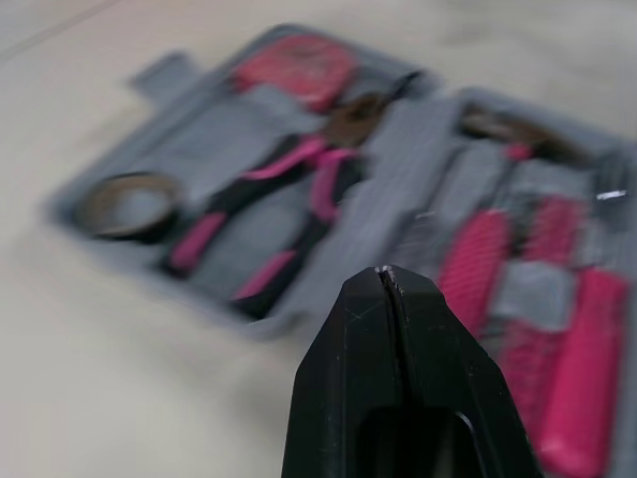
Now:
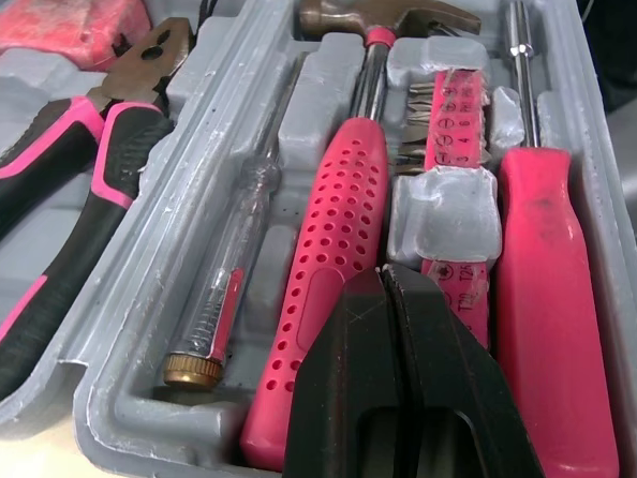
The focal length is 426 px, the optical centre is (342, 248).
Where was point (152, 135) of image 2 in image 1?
[351, 176]
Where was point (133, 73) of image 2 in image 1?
[343, 128]
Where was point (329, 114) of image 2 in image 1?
[473, 200]
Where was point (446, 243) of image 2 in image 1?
[532, 312]
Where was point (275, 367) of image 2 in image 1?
hidden
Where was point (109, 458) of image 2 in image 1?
hidden
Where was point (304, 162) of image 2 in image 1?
[448, 227]
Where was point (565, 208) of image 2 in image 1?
[612, 315]
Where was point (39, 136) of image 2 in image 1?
[281, 155]
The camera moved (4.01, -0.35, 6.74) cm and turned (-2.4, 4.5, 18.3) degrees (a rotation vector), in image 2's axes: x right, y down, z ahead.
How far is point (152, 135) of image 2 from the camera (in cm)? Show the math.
Match in image 1: (351, 176)
Lens distortion: small
Without the rotation = (351, 176) rotated by (2.4, -4.5, -18.3) degrees = (292, 164)
Shift in x = 292 - 152 = 140 px
Pixels from centre = 292 - 342 = -50 px
Depth = (focal length * move right - pixels from centre * move ahead) / shift = (426 * 4.01 - (-50) * 6.74) / 140 = (1708.26 - (-337)) / 140 = 2045.26 / 140 = 14.6 cm
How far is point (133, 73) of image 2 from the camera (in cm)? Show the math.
Match in image 1: (343, 128)
Lens distortion: small
Without the rotation = (343, 128) rotated by (2.4, -4.5, -18.3) degrees = (268, 119)
Shift in x = 268 - 133 = 135 px
Pixels from centre = 268 - 342 = -74 px
Depth = (focal length * move right - pixels from centre * move ahead) / shift = (426 * 4.01 - (-74) * 6.74) / 135 = (1708.26 - (-498.76)) / 135 = 2207.02 / 135 = 16.3 cm
